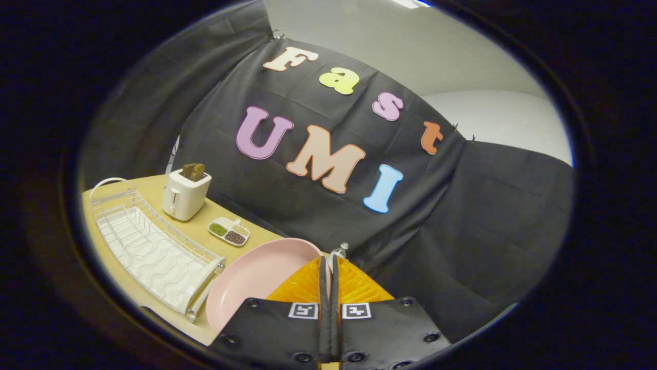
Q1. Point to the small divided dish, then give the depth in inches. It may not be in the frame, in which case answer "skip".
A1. [230, 232], 22.8 in

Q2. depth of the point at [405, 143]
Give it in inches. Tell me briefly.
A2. About 38.2 in from the camera.

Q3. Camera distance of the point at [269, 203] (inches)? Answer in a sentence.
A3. The depth is 34.9 in.

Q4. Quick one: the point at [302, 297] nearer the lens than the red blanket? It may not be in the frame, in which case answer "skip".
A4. skip

